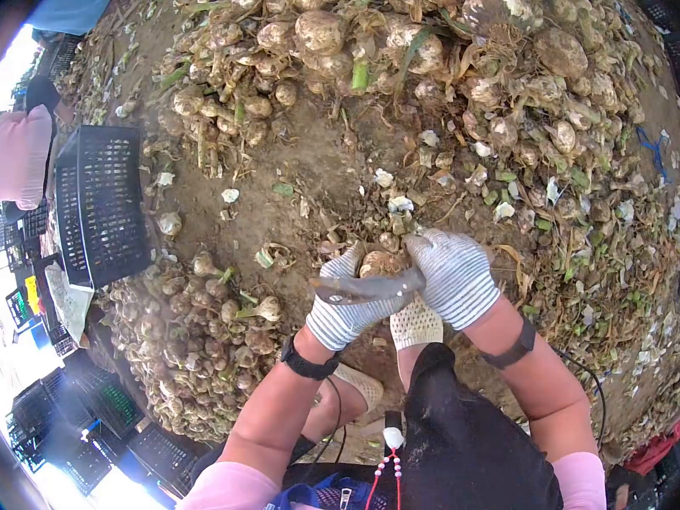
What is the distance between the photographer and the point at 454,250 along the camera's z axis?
237 mm

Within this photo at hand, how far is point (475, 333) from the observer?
9.52 inches

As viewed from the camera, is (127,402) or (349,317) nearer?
(349,317)

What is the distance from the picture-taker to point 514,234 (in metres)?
0.387

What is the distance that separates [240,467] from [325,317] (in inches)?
7.89

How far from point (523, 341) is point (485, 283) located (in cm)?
7.9

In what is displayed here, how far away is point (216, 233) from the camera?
551 millimetres

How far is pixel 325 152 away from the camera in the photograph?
0.437 meters

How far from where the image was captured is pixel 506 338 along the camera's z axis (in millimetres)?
223

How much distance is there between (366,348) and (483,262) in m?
0.350

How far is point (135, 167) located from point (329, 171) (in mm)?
601

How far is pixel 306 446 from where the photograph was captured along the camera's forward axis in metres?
0.406

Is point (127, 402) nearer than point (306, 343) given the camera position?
No

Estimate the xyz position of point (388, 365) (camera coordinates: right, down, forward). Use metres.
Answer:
(0.102, 0.237, 0.516)

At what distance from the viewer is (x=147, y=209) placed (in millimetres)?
576

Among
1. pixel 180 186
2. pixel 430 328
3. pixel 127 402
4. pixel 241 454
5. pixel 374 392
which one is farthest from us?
pixel 127 402

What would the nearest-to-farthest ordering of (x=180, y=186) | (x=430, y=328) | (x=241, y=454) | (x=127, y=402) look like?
(x=241, y=454)
(x=430, y=328)
(x=180, y=186)
(x=127, y=402)

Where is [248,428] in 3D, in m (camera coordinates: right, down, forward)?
(-0.115, 0.214, 0.256)

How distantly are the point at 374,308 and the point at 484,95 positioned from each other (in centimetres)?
28.0

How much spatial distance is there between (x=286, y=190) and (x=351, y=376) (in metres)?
0.394

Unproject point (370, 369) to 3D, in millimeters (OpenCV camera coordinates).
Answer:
(64, 250, 529)

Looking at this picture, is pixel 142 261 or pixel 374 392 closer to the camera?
pixel 374 392

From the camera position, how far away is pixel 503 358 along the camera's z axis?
0.228 meters
